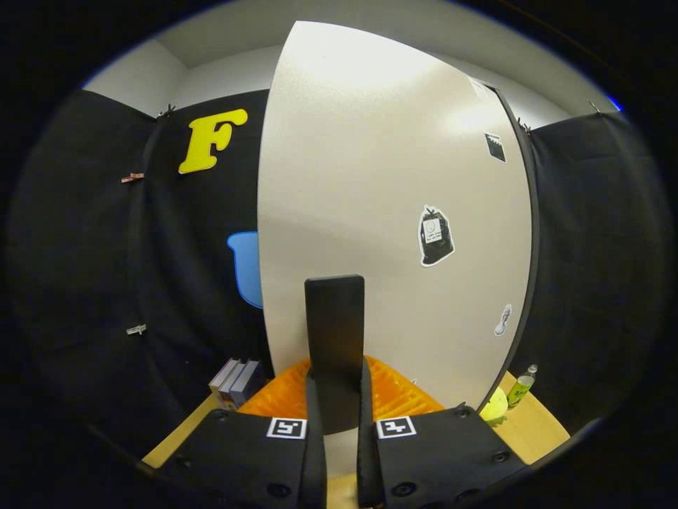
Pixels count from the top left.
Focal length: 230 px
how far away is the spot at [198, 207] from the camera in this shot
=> I'd estimate 709mm.
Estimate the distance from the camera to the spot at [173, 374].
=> About 692mm from the camera.
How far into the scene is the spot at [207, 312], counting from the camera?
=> Approximately 723mm.
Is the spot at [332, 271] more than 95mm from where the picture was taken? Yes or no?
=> yes
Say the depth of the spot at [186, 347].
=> The camera is 708mm from the spot at [186, 347].
